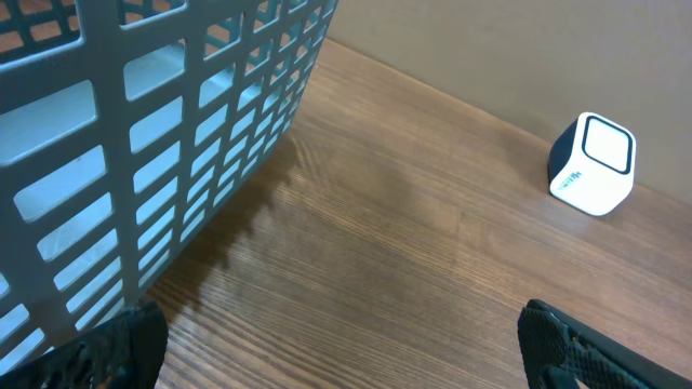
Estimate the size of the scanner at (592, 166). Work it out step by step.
Physical size ≈ 13.8 cm
Edge pixels: (572, 207), (614, 123)
Size in pixels = √((614 - 572)² + (207 - 123)²) = 94 px
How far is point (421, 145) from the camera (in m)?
0.48
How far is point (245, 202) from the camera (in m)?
0.33
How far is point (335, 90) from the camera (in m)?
0.51
